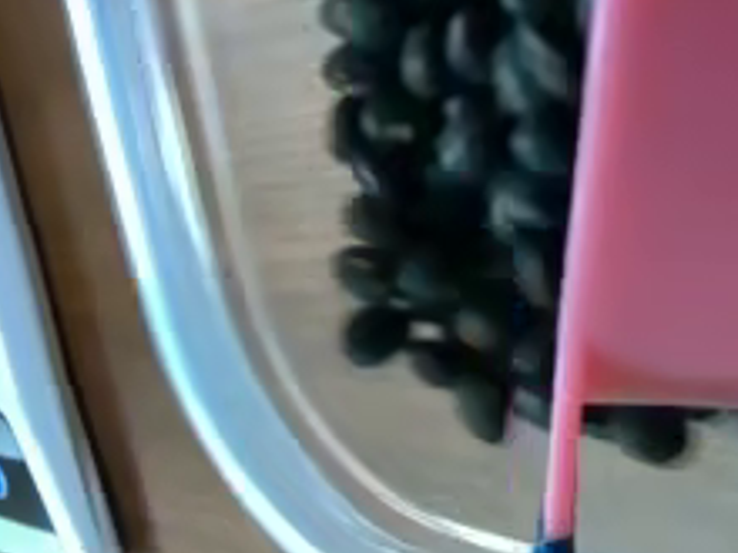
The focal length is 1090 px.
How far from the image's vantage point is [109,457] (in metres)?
0.329

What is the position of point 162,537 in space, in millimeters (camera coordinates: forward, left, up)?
(319, 57, -75)

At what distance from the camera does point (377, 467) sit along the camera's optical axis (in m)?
0.238

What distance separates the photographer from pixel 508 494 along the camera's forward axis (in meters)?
0.210

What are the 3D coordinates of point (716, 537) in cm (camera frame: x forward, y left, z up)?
(17.4, -5.8, -4.4)

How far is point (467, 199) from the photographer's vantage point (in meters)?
0.124

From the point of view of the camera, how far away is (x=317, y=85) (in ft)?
0.725

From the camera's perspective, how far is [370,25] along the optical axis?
127mm

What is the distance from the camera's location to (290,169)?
23.4 cm

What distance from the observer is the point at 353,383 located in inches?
9.30

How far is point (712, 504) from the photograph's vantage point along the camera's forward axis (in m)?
0.173

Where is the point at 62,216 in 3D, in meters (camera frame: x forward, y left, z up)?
(0.311, 0.080, 0.015)

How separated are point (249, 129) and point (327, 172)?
0.025 meters

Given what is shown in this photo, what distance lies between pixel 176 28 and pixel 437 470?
0.389 feet
